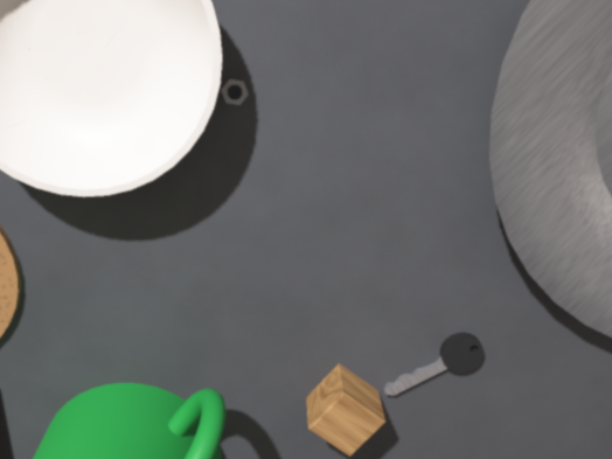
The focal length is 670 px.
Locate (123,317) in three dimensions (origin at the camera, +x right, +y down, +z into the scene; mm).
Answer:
(-84, 40, 307)

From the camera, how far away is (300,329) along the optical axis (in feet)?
1.026

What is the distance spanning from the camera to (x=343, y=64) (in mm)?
269

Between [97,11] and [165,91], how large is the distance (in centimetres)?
4.0

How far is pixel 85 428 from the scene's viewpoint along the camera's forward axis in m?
0.290

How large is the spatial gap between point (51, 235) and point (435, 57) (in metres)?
0.179

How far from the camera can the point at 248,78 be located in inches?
10.62

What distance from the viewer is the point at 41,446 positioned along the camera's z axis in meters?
0.300

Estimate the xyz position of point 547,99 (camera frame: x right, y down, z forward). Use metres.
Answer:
(0.094, -0.051, 0.267)

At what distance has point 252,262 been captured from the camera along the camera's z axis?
299mm

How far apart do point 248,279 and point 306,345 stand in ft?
0.141

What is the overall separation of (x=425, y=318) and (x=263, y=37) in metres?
0.145

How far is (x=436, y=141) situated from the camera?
0.283 m

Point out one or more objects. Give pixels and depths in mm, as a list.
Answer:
- bowl (71, 43): 258 mm
- key (450, 359): 317 mm
- cube (345, 410): 301 mm
- nut (229, 97): 267 mm

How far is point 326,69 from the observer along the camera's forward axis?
0.885 feet
